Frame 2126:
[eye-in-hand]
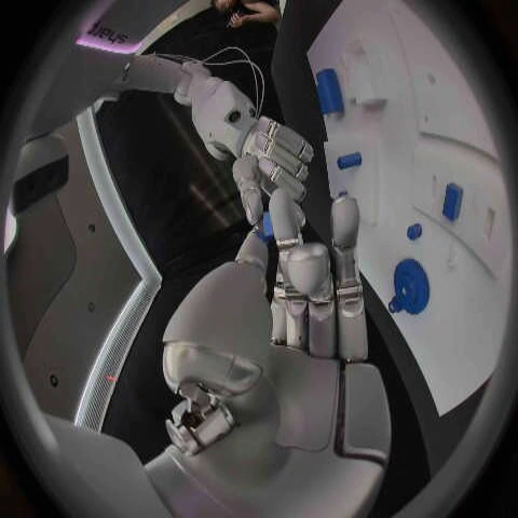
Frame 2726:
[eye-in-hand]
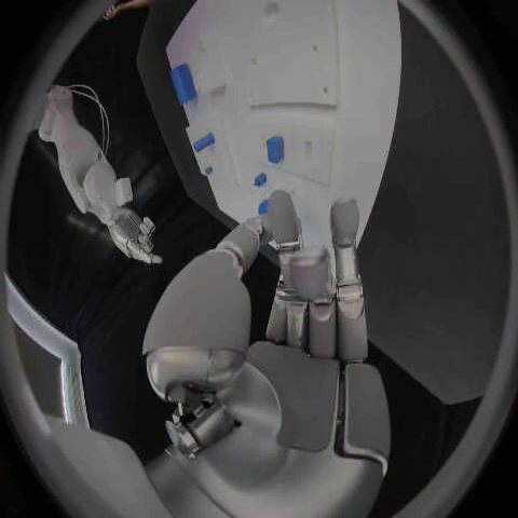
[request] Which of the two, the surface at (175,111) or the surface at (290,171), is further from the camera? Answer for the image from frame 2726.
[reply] surface at (175,111)
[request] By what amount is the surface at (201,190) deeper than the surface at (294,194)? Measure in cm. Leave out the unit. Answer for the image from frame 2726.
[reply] 30.7
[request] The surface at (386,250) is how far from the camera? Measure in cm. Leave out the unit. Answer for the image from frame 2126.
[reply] 17.9
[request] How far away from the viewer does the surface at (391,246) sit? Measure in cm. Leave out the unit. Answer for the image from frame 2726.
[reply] 12.7
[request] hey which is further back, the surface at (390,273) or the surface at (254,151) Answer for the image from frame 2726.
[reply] surface at (254,151)
